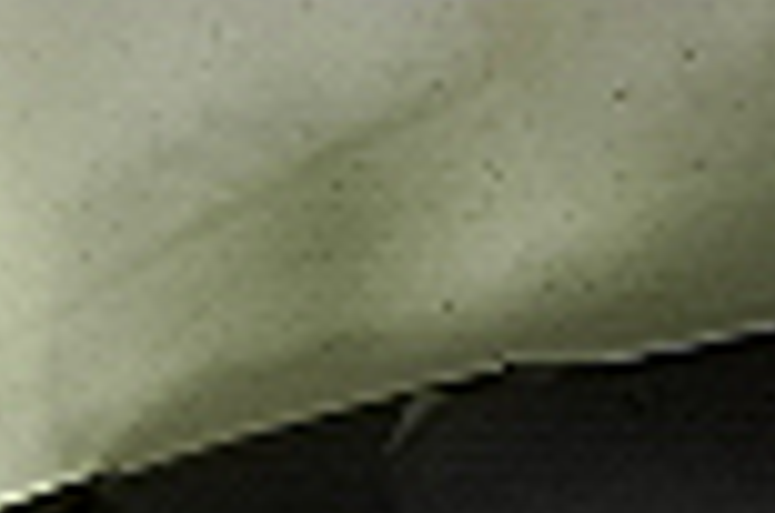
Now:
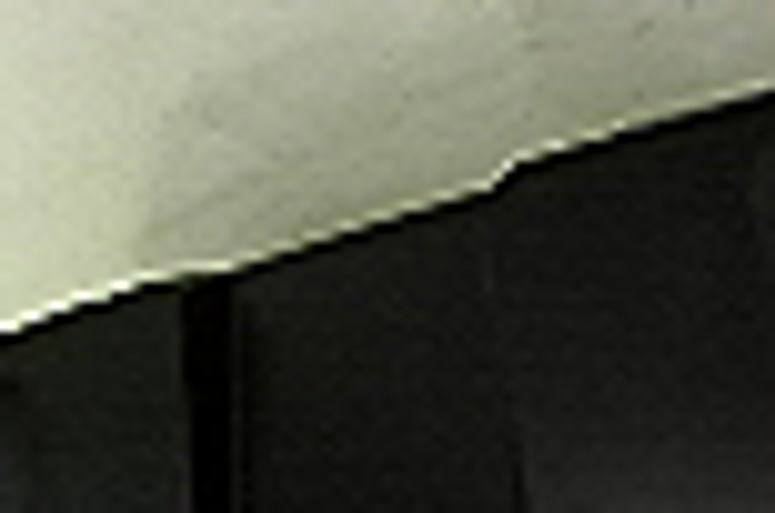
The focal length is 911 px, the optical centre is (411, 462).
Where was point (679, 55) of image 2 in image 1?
[673, 131]
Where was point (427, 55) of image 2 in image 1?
[361, 135]
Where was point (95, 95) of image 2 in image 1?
out of view
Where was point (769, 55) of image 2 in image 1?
out of view
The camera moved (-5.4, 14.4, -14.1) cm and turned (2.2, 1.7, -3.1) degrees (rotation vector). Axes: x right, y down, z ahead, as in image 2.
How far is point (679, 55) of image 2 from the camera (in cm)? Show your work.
In image 1: (673, 131)
Lens distortion: small
Corrected for the turn = (673, 131) rotated by (-2.2, -1.7, 3.1) degrees = (657, 186)
Parallax in y = 186 - 55 = 131 px
Pixels from centre = 186 - 462 = -276 px
Depth = (focal length * move down - pixels from centre * move ahead) / parallax = (911 * 14.4 - (-276) * (-14.1)) / 131 = (13118.4 - 3891.6) / 131 = 9226.8 / 131 = 70.4 cm
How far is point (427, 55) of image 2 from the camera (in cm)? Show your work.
In image 1: (361, 135)
Lens distortion: small
Corrected for the turn = (361, 135) rotated by (-2.2, -1.7, 3.1) degrees = (351, 171)
Parallax in y = 171 - 55 = 116 px
Pixels from centre = 171 - 462 = -291 px
Depth = (focal length * move down - pixels from centre * move ahead) / parallax = (911 * 14.4 - (-291) * (-14.1)) / 116 = (13118.4 - 4103.1) / 116 = 9015.3 / 116 = 77.7 cm
